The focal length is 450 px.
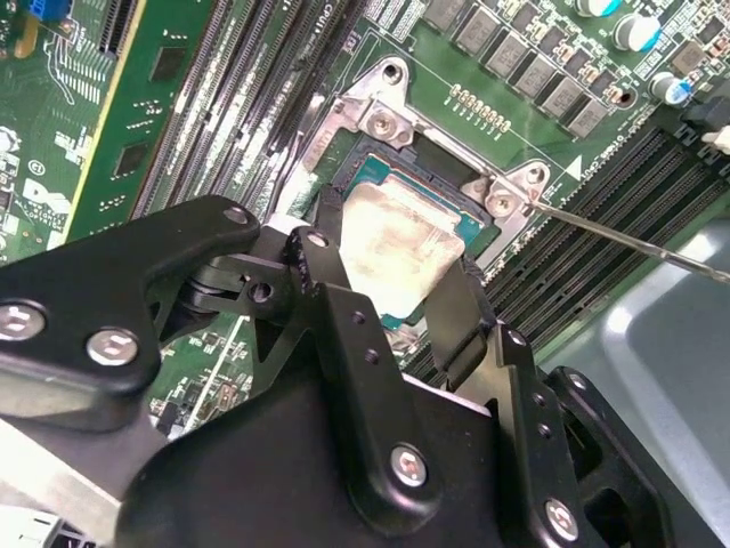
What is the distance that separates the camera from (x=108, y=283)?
0.069 meters

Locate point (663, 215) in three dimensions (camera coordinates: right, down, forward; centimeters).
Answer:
(10.0, -1.9, 15.0)

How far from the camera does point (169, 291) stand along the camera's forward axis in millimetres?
86

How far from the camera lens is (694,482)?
12.5 centimetres

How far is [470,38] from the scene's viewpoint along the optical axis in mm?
120

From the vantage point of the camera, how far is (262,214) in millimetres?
154

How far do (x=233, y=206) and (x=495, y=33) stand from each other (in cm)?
8.4

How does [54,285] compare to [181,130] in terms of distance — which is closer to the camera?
[54,285]

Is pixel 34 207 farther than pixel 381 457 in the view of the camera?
Yes

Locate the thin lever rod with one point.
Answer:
(619, 236)

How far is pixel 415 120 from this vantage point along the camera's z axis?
133 millimetres

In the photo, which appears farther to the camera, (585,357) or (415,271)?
(585,357)

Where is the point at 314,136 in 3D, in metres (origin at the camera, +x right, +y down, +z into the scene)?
(-0.015, -0.042, 0.139)

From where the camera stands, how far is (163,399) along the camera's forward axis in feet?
0.692

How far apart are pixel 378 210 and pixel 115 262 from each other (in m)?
0.084

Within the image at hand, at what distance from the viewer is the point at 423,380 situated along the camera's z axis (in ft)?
0.645

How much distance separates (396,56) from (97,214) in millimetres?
97

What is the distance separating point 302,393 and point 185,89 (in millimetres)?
100
